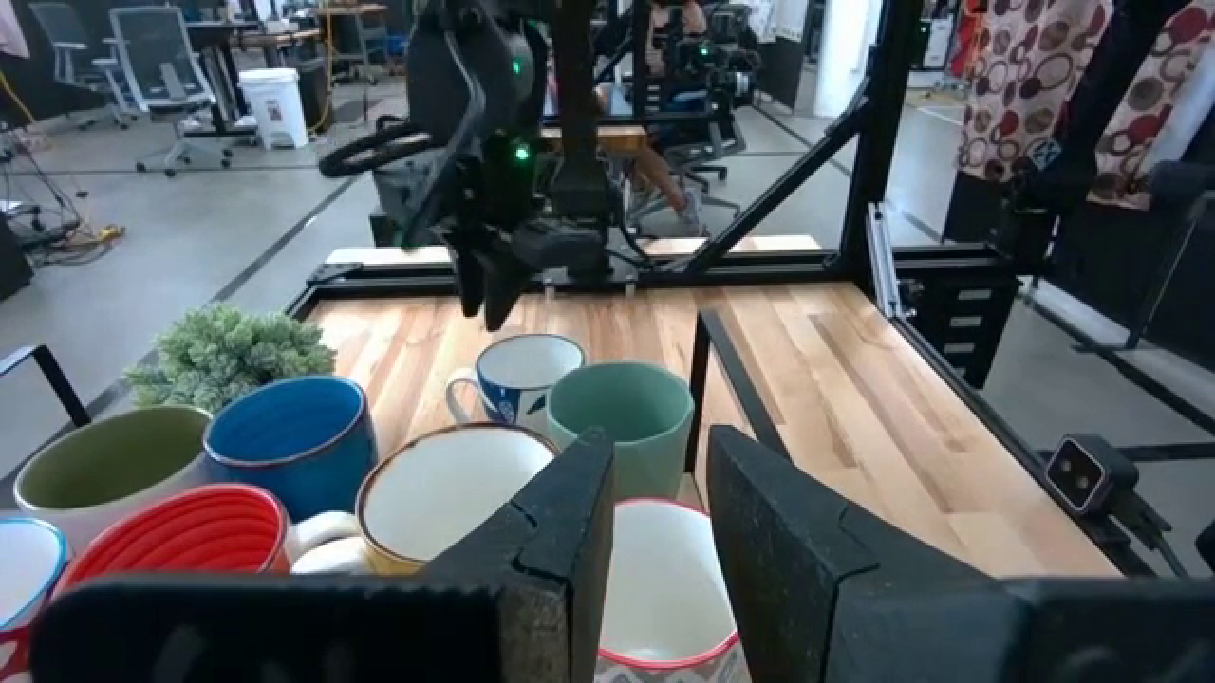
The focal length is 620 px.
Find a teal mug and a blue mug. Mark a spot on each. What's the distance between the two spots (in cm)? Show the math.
Teal mug: at (627, 399), depth ≈ 41.0 cm
Blue mug: at (323, 458), depth ≈ 32.9 cm
Offset across the image ≈ 16.7 cm
Depth offset = 41.0 − 32.9 = 8.1 cm
Distance = √(offset across the image² + depth offset²) = √(16.7² + 8.1²) = 18.6 cm
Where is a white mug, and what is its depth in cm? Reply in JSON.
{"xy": [669, 636], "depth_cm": 25.9}
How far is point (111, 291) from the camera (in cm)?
291.8
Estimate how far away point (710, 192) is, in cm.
349.7
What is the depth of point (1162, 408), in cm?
197.2
